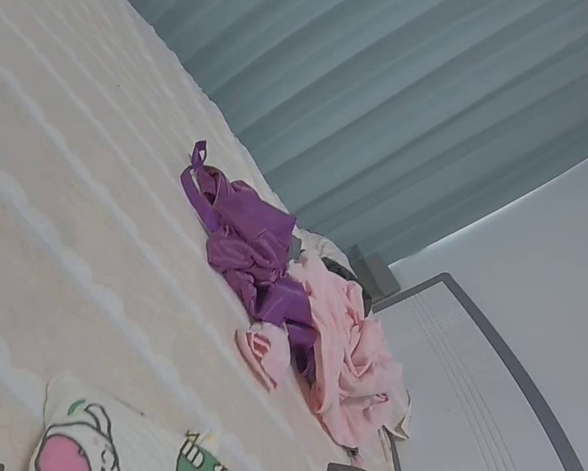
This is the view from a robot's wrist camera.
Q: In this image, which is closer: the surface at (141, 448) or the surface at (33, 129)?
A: surface at (141, 448)
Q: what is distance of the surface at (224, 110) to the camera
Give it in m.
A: 1.41
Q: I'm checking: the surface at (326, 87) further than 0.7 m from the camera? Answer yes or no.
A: yes
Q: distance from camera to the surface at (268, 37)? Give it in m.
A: 1.33
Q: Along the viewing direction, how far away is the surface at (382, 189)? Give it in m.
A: 1.66
